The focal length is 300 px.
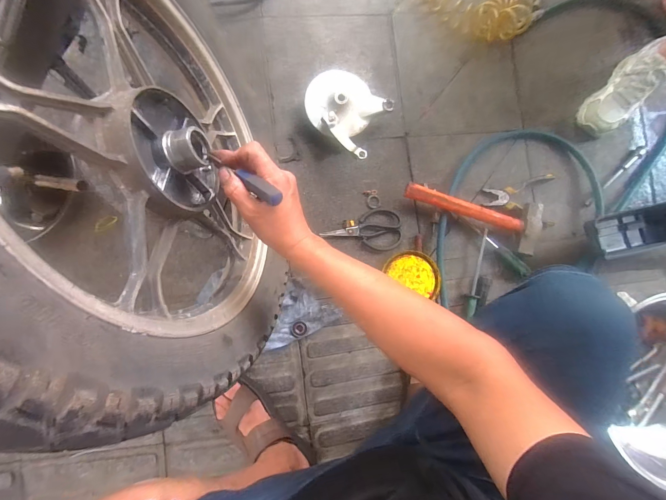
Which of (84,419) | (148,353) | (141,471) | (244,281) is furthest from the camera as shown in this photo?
(141,471)

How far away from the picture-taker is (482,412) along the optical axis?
26.4 cm

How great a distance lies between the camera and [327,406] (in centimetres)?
62.3

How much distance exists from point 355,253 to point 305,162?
8.98 inches

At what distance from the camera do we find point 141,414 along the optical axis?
236 mm

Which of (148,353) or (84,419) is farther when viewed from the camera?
(148,353)

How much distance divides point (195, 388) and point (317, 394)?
39.1 cm

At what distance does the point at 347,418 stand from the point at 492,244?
497 mm

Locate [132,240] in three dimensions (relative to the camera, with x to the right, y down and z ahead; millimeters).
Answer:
(-206, -10, 310)

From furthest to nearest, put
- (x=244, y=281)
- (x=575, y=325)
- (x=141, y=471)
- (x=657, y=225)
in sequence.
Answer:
(x=657, y=225) > (x=141, y=471) > (x=244, y=281) > (x=575, y=325)

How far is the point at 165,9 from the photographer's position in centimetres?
39.0

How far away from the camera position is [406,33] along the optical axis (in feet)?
2.371

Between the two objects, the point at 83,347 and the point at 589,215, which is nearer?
the point at 83,347

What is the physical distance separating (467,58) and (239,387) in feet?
2.922

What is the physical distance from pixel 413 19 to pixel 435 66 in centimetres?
12.4

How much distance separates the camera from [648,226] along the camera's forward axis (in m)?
0.680

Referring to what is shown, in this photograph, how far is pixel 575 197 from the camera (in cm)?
73.1

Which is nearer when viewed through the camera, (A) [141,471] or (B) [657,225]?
(A) [141,471]

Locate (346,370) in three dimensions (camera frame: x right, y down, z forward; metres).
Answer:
(0.030, 0.256, 0.643)

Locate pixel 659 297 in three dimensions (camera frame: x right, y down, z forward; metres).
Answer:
(0.774, 0.111, 0.714)

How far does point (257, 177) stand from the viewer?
32.8 cm

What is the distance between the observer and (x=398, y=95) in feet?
2.315

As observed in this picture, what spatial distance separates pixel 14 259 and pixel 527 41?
1020 millimetres
